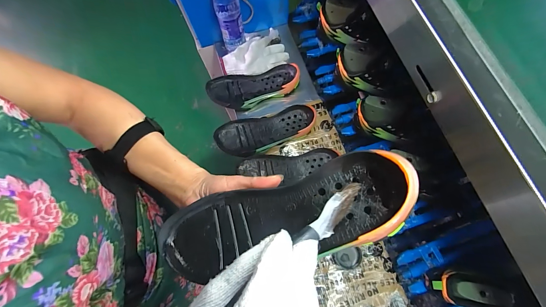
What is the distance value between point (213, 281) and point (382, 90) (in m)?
0.65

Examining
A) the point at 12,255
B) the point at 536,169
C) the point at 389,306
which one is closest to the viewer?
the point at 12,255

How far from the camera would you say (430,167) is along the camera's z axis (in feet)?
1.78

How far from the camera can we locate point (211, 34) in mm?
759

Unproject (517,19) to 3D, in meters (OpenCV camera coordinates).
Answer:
(0.320, -0.175, 0.325)

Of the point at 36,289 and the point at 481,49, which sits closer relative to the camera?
the point at 36,289

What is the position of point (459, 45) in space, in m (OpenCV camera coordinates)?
(0.229, -0.132, 0.307)

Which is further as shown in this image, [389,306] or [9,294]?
[389,306]

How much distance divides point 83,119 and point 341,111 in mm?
596

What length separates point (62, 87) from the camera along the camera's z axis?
0.33m

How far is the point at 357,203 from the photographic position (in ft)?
0.81

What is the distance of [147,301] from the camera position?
355 mm

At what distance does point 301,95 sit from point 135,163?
49.6 centimetres

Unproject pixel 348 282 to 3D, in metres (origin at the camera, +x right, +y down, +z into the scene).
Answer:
(0.170, 0.286, 0.576)

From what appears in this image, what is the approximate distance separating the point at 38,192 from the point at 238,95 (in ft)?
1.84

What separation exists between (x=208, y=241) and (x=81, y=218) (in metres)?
0.12

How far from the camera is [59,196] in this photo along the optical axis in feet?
0.70

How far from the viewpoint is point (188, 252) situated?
29.2 cm

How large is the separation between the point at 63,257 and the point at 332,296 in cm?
51.9

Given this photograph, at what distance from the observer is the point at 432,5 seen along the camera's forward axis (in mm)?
329

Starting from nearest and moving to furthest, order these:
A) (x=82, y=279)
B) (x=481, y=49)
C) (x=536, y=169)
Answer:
(x=82, y=279) < (x=536, y=169) < (x=481, y=49)

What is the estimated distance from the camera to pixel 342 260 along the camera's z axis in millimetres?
591

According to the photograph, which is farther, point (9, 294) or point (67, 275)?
point (67, 275)
